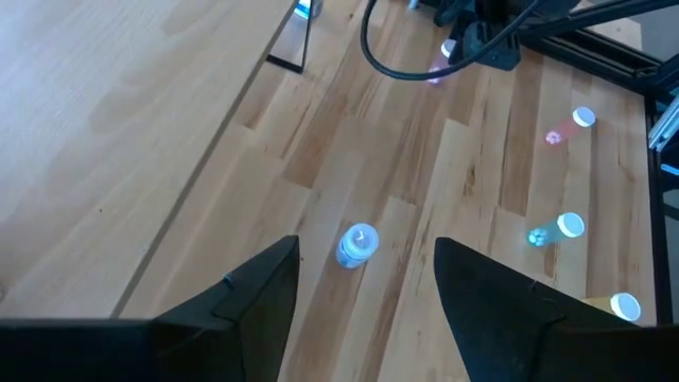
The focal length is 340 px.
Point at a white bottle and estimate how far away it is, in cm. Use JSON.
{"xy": [359, 242], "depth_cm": 32.0}
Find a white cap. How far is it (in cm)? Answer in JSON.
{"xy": [571, 224], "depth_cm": 37.2}
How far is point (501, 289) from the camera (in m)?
0.07
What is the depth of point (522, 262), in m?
0.41
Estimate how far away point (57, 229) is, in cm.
20.0
